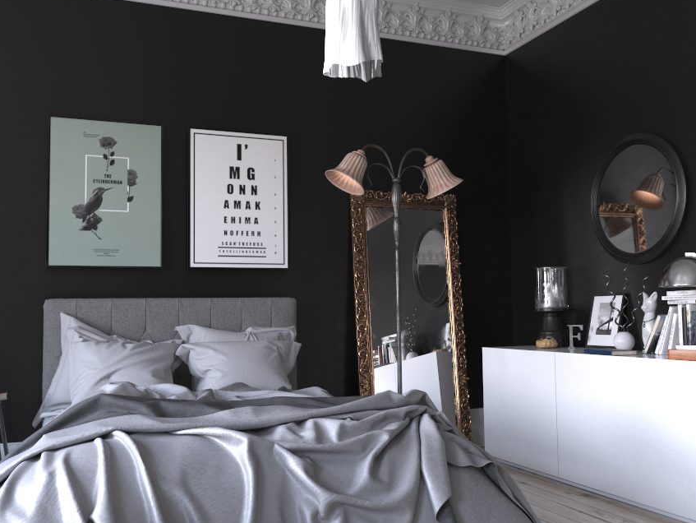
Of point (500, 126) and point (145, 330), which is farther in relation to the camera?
point (500, 126)

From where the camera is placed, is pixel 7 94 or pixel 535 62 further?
pixel 535 62

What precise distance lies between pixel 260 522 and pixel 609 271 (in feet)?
11.8

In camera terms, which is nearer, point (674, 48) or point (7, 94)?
point (674, 48)

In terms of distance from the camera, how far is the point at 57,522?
8.32 ft

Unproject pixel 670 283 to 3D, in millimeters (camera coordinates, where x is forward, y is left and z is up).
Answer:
(3921, -1753, -119)

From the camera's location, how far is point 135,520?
102 inches

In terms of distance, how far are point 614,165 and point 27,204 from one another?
13.8 feet

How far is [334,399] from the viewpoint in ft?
12.2

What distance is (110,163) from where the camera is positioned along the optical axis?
17.4 ft

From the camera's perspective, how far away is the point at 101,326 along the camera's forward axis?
510 cm

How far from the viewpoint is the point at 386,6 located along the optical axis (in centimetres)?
622

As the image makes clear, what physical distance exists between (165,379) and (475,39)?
159 inches

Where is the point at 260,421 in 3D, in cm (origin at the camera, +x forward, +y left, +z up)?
(318, 38, -70)

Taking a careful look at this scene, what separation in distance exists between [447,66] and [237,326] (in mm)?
2989

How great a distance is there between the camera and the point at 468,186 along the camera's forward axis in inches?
254

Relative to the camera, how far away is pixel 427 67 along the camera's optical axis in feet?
21.0

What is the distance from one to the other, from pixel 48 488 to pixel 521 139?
5001mm

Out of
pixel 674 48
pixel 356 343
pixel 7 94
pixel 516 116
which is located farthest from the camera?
pixel 516 116

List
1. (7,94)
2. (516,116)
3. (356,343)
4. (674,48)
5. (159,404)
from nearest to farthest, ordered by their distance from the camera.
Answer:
(159,404) < (674,48) < (7,94) < (356,343) < (516,116)

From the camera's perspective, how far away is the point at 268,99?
19.2 feet

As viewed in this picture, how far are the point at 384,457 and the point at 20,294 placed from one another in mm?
3210

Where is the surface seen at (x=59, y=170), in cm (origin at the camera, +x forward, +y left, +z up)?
(519, 203, 64)
